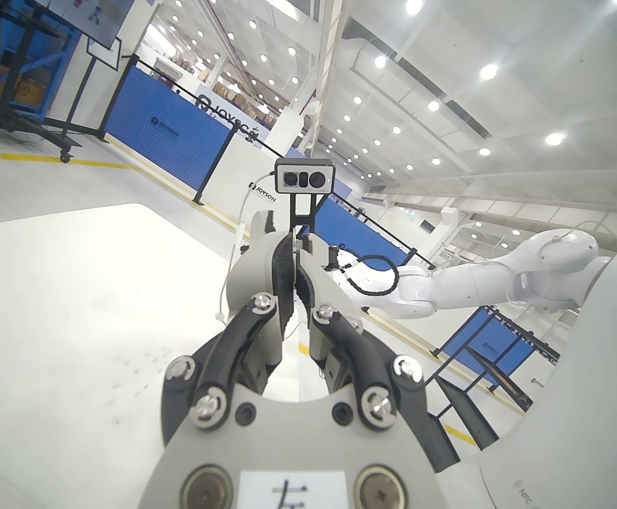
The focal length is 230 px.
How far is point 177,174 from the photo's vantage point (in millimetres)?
3107

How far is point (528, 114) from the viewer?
8.960 ft

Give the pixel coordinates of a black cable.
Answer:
(381, 274)

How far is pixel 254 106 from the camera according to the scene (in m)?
6.177

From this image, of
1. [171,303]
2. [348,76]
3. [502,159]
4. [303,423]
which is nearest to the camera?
[303,423]

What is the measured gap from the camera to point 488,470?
280mm

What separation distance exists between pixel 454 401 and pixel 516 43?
359.6 centimetres

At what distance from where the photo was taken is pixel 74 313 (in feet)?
0.979

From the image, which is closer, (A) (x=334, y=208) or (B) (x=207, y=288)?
(B) (x=207, y=288)

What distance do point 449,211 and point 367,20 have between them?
3.937 m

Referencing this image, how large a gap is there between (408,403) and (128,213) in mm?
725

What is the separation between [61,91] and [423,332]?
6015 millimetres

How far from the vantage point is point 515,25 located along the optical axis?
1.974 m

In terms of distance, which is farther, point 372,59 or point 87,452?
point 372,59

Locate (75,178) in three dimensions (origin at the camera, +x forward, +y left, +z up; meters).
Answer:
(1.817, 1.893, 0.646)

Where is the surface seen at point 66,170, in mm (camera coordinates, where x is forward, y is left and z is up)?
(1809, 1980, 715)

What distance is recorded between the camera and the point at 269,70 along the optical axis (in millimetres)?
5553

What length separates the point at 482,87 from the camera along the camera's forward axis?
2.834 m
